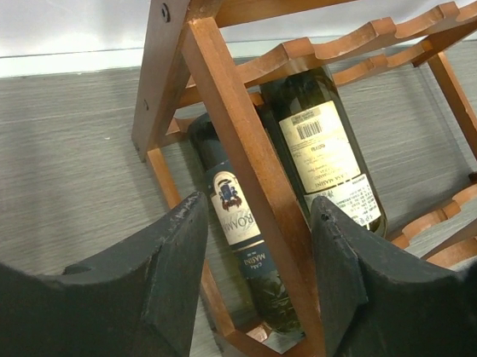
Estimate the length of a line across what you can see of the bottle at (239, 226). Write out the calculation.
True span ~ 20.2 cm
Edges: (193, 122), (286, 333)
Span in pixels = sqrt((286 - 193)**2 + (333 - 122)**2) = 231 px
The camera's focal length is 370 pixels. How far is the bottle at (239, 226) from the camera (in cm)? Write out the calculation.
Depth = focal length * true span / span in pixels = 370 * 20.2 / 231 = 32.4 cm
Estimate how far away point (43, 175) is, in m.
0.33
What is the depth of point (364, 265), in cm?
7.3
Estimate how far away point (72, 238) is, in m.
0.33
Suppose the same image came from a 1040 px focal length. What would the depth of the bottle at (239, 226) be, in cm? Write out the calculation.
Depth = focal length * true span / span in pixels = 1040 * 20.2 / 231 = 90.9 cm
